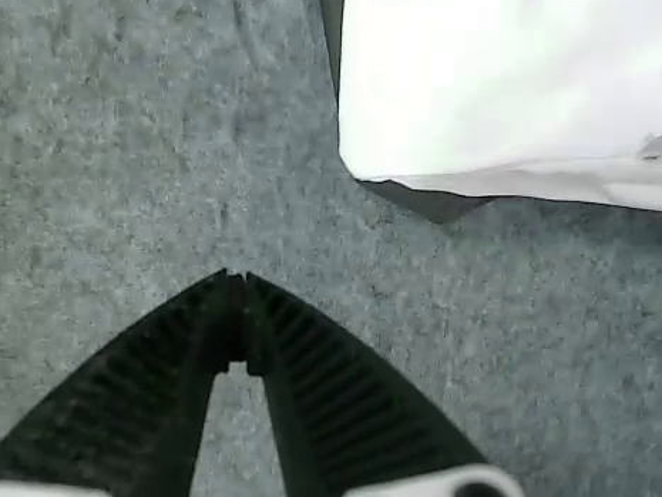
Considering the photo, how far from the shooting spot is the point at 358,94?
0.22 meters

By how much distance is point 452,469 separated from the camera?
86mm

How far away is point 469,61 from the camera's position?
21.6 centimetres

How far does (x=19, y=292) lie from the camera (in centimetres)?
24.8

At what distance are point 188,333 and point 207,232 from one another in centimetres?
14.0

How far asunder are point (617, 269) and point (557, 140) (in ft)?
0.24

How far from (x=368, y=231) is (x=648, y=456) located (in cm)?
14.0

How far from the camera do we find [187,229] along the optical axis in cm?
24.9

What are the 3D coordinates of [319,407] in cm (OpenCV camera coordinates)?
(-0.2, 2.4, 9.9)

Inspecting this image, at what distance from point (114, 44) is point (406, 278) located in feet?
0.47

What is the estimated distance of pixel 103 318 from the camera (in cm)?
25.1

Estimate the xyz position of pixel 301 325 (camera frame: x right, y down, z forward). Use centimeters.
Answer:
(-0.5, 1.4, 11.9)

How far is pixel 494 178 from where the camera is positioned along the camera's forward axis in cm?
21.6

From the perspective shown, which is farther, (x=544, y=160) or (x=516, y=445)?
(x=516, y=445)

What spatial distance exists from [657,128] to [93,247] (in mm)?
205

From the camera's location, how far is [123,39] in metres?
0.24

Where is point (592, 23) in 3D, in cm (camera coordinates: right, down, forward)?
(8.8, -7.6, 22.0)

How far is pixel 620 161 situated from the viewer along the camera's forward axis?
0.21 metres

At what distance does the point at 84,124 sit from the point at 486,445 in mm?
200
